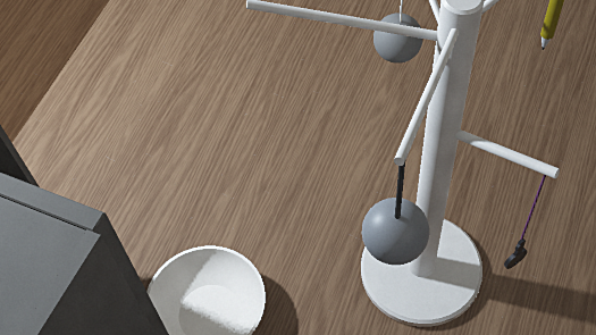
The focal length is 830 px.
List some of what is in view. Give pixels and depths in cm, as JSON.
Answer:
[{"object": "bowl", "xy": [208, 301], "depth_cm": 87.5}, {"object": "ball", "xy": [395, 233], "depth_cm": 50.4}]

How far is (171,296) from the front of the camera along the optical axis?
2.860 feet

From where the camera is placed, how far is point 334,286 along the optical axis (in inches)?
34.65

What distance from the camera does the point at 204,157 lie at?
0.98 m

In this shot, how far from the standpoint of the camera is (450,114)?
24.45 inches

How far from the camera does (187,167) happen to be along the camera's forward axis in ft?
3.19

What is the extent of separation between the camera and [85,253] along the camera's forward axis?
19.01 inches

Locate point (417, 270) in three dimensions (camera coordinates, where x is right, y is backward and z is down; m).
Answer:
(0.123, -0.855, 0.107)

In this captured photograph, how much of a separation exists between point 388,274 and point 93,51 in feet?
1.60

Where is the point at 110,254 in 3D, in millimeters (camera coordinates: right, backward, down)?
(-114, -510, 53)

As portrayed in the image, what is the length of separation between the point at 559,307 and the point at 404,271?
162 millimetres

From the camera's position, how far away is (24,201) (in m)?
0.51

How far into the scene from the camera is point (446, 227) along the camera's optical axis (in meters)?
0.89
